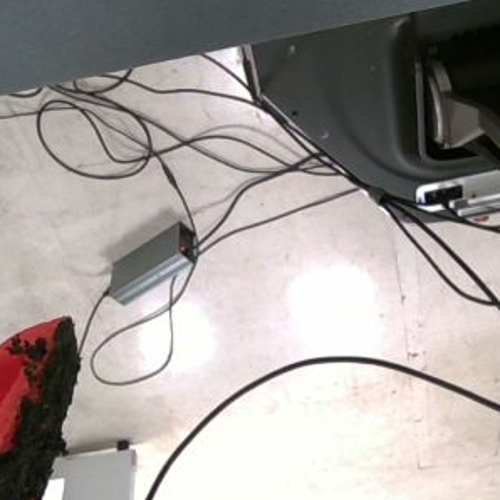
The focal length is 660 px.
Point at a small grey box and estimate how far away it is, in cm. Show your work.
Pixel: (170, 252)
Endpoints: (110, 288), (193, 238)
Apparent span = √((193 − 110)² + (288 − 238)²) = 97 px
Physical span ≈ 23.6 cm
Distance from the camera = focal length × physical span / apparent span = 660 × 23.6 / 97 = 160.6 cm
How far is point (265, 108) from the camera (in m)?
0.968
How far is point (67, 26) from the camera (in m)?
0.209
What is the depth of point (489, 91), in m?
0.861
